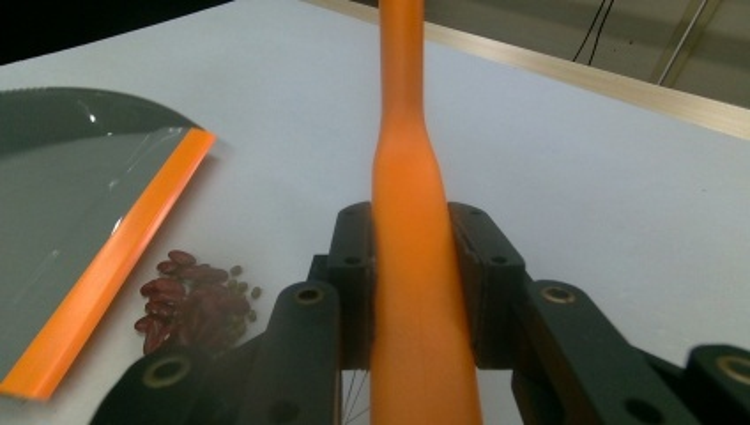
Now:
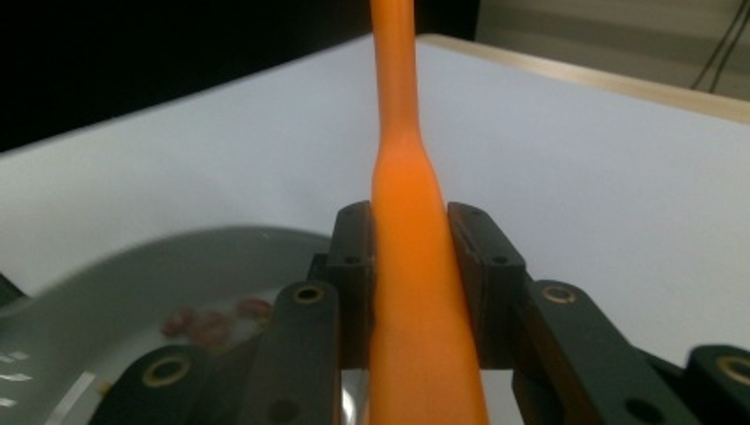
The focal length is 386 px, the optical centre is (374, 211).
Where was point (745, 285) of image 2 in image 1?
[457, 170]
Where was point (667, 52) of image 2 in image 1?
[561, 17]
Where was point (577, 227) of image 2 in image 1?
[366, 140]
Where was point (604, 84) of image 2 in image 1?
[448, 39]
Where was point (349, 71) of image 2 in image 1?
[229, 27]
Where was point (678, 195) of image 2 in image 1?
[447, 117]
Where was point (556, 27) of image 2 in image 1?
out of view
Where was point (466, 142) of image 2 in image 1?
[308, 84]
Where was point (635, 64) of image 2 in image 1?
[537, 28]
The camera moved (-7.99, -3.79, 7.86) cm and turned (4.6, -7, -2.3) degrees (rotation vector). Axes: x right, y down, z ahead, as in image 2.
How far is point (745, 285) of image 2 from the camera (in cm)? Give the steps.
Match in image 1: (457, 170)
Lens distortion: small
With the camera's turn undone = (457, 170) rotated by (-4.6, 7, 2.3) degrees = (508, 205)
Shift in x = 508 − 745 = -237 px
Pixels from centre = 508 − 374 = 134 px
Depth = (focal length × move right − pixels from centre × move ahead) / shift = (386 × (-7.99) − 134 × 7.86) / (-237) = (-3084.14 − 1053.24) / (-237) = -4137.38 / (-237) = 17.5 cm
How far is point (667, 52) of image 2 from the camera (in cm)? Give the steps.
Match in image 1: (561, 17)
Lens distortion: small
With the camera's turn undone = (561, 17) rotated by (-4.6, 7, 2.3) degrees = (622, 51)
Shift in x = 622 − 667 = -45 px
Pixels from centre = 622 − 374 = 248 px
Depth = (focal length × move right − pixels from centre × move ahead) / shift = (386 × (-7.99) − 248 × 7.86) / (-45) = (-3084.14 − 1949.28) / (-45) = -5033.42 / (-45) = 111.9 cm
